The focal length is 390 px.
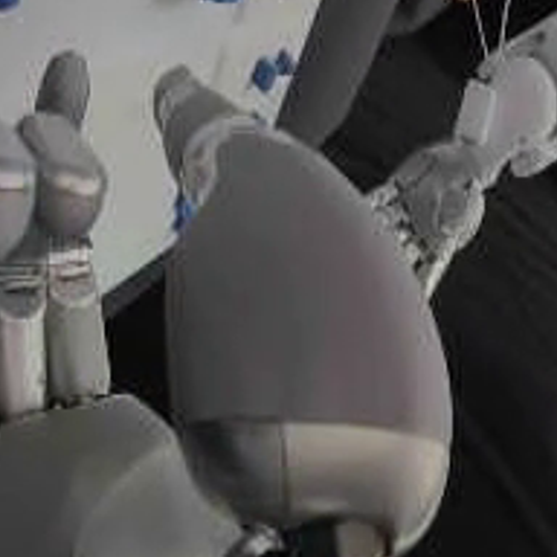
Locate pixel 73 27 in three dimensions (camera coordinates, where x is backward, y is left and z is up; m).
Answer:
(-0.145, 0.089, 0.093)

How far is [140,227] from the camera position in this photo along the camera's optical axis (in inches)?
12.92

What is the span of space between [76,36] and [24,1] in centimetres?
3.6

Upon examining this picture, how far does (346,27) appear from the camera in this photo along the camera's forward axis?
0.510m

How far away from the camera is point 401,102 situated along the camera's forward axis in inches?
87.52

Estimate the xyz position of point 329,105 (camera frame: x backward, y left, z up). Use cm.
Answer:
(-67.2, -9.8, 23.1)

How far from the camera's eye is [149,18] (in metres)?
0.184

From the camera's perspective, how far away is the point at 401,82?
7.699ft

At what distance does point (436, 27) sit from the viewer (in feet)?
8.478

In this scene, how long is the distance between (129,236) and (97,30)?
0.181 metres

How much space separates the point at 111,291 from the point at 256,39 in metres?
0.238

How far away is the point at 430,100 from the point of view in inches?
93.70

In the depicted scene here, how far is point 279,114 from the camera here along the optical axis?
1.550 feet

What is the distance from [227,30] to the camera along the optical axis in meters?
0.255

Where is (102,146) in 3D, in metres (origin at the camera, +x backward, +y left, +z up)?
(-0.217, 0.105, 0.065)

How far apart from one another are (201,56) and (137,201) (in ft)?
0.354
